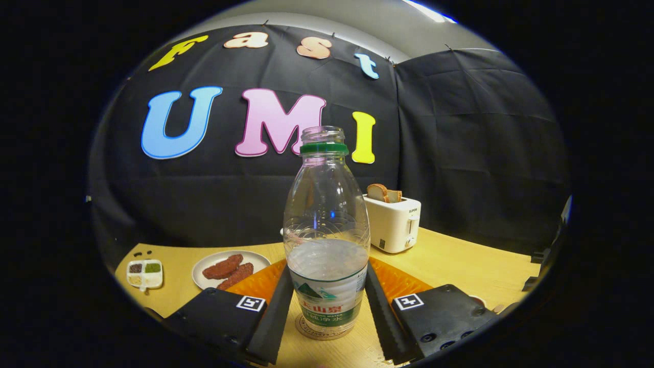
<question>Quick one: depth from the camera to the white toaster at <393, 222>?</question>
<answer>15.7 in</answer>
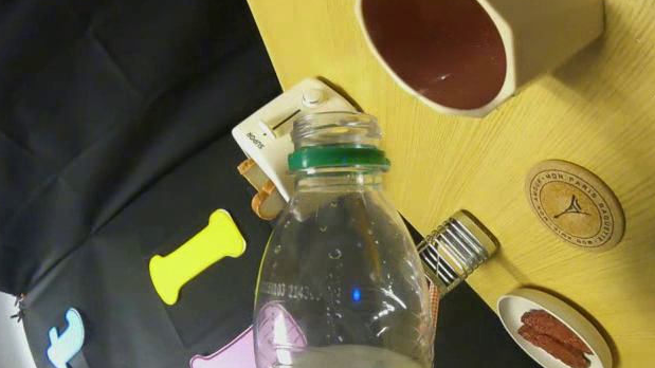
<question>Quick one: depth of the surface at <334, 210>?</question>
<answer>4.0 in</answer>
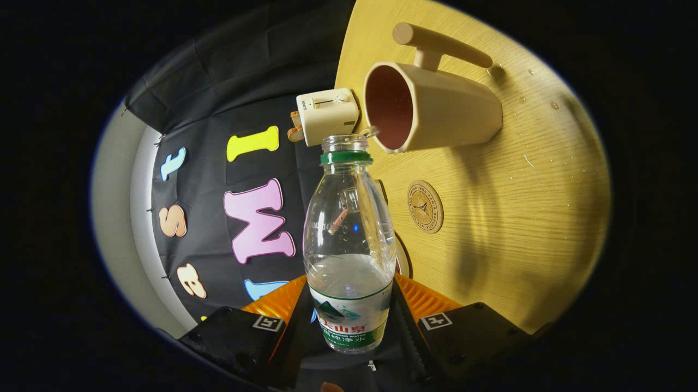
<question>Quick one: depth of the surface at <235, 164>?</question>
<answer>26.3 in</answer>
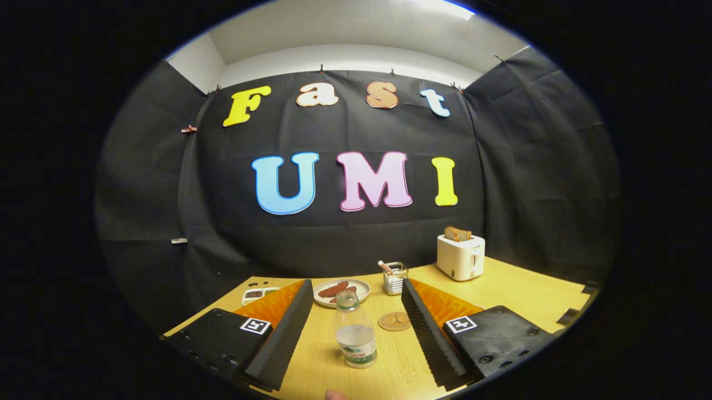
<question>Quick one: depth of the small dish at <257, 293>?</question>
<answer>19.4 in</answer>
